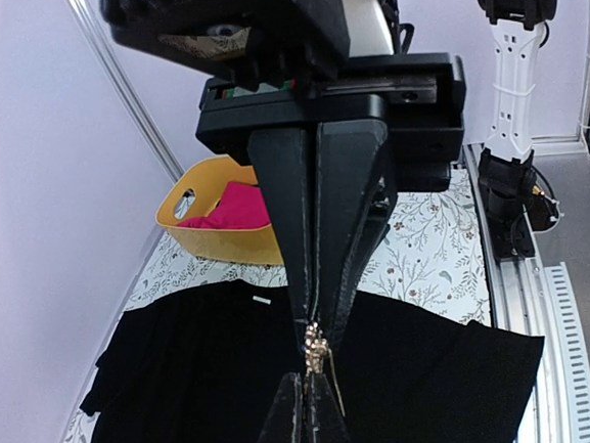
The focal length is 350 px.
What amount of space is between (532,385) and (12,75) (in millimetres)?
975

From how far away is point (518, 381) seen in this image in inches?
13.69

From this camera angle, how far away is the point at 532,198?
1.717 ft

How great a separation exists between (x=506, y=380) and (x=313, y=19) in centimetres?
46.6

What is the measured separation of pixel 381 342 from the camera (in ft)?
1.517

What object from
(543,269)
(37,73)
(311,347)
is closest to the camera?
(311,347)

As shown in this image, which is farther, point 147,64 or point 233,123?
point 147,64

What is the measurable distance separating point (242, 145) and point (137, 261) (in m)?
0.740

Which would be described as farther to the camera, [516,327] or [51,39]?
[51,39]

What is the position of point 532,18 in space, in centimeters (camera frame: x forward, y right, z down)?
(28.0, 26.5, -22.5)

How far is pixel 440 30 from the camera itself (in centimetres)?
52.3

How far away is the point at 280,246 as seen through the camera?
0.114 metres

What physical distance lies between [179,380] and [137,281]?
30.0cm

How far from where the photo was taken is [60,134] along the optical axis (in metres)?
0.590

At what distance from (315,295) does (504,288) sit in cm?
45.9

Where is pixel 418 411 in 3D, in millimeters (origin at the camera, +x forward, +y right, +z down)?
(375, 153, 240)

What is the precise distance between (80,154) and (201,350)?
473 millimetres

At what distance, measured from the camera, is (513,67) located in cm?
34.0

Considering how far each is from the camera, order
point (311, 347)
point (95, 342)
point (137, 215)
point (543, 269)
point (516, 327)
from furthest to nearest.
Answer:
point (137, 215), point (95, 342), point (543, 269), point (516, 327), point (311, 347)

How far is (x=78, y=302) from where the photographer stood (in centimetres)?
60.1

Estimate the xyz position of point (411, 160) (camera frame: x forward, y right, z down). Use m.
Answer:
(0.139, 0.049, -0.025)

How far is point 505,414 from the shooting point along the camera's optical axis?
12.91 inches

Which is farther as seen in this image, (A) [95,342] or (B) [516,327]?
(A) [95,342]
